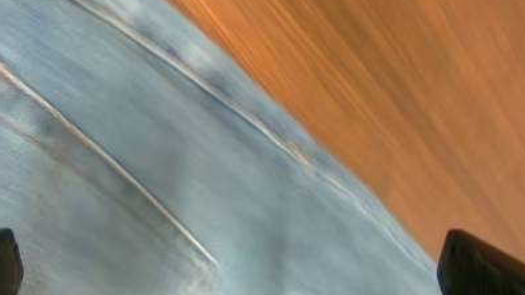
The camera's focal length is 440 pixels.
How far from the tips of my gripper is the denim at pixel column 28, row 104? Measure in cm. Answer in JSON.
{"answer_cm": 10.4}
